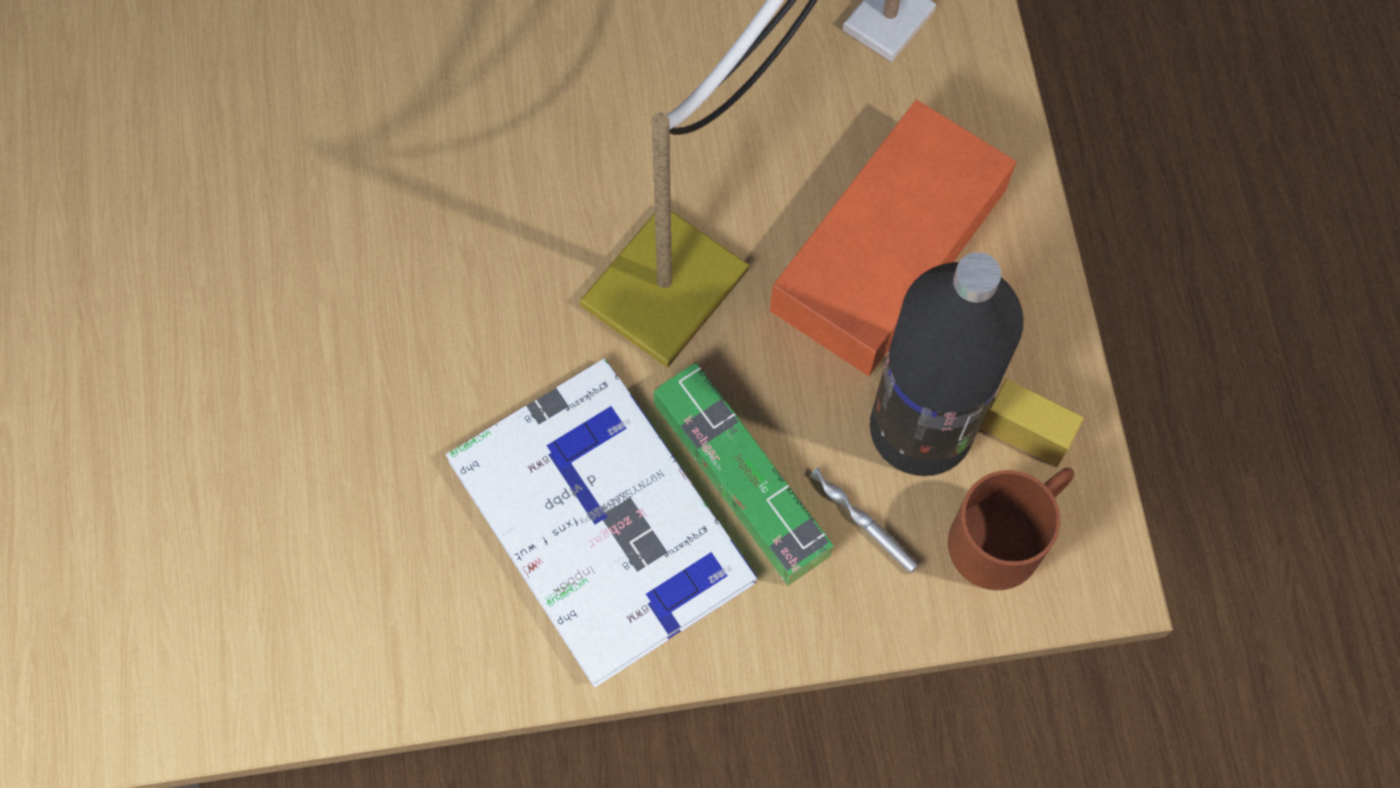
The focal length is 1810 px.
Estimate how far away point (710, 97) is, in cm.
162.0
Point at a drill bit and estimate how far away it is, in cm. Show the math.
Location: (868, 524)
Opposite edges: (813, 471), (915, 569)
Size in pixels = √((915 - 813)² + (569 - 471)²) = 141 px
True size ≈ 11.5 cm
Depth = focal length · true size / size in pixels = 1810 · 11.5 / 141 = 147.6 cm
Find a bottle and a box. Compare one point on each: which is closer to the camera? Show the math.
Bottle: at (945, 364), depth ≈ 127.5 cm
Box: at (742, 473), depth ≈ 145.9 cm
Comparison: 127.5 < 145.9
Closer: bottle
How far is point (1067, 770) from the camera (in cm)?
217.0
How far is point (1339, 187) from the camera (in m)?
2.445
